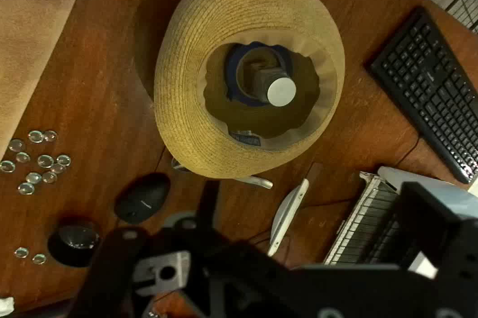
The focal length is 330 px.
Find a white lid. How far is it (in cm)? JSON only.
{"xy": [281, 92], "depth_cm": 45.7}
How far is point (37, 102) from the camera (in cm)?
47.2
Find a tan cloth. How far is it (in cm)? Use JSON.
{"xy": [0, 61], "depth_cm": 43.5}
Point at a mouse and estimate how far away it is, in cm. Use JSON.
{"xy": [142, 198], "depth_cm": 55.3}
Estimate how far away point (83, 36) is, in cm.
45.2
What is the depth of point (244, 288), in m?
0.083
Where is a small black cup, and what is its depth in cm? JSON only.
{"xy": [60, 253], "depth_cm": 56.0}
